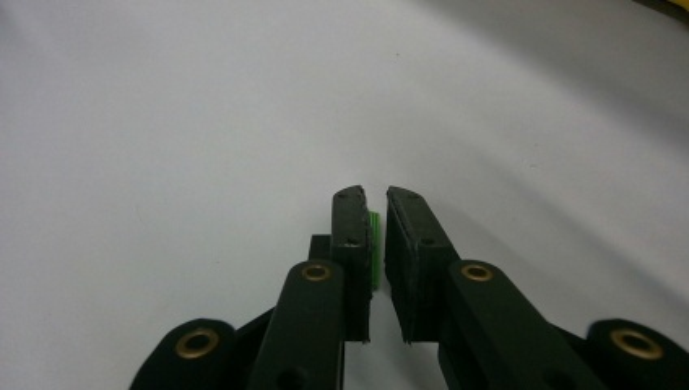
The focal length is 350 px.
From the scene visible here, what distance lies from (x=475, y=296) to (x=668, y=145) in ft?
0.38

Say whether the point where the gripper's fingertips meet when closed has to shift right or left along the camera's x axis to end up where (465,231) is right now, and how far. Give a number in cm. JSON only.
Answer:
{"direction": "right", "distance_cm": 3.2}

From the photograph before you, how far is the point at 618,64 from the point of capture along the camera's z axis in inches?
5.60

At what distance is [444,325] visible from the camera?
0.07 meters

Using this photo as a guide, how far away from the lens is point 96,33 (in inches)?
7.02

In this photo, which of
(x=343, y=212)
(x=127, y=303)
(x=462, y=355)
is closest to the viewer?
(x=462, y=355)

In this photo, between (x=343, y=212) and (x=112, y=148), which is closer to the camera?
(x=343, y=212)

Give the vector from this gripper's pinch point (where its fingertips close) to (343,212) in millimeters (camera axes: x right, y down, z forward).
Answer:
(-9, -2, -23)

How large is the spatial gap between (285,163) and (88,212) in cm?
7.6

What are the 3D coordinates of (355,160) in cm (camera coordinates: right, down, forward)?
(0.4, -1.3, 13.3)

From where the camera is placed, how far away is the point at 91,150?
14.5cm

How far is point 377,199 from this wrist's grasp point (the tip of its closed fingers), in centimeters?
1.0

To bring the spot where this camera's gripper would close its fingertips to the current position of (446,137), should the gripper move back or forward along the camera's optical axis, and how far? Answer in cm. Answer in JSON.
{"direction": "forward", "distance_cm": 2.2}

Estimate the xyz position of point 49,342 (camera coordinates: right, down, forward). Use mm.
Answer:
(-94, 47, 112)

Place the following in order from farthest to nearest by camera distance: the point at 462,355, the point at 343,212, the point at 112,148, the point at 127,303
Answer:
the point at 112,148, the point at 127,303, the point at 343,212, the point at 462,355

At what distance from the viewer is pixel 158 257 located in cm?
12.2

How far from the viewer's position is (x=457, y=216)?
120 millimetres

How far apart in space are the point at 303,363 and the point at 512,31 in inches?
6.45

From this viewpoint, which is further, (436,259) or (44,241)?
(44,241)

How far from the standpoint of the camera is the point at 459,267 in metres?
0.07

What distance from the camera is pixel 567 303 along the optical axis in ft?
0.34

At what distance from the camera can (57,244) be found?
127 millimetres

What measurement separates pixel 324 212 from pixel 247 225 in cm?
2.7

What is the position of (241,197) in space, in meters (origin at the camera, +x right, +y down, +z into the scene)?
(-0.038, 0.001, 0.130)

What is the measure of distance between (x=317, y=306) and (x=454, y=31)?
0.14 meters

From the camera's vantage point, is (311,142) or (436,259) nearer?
(436,259)
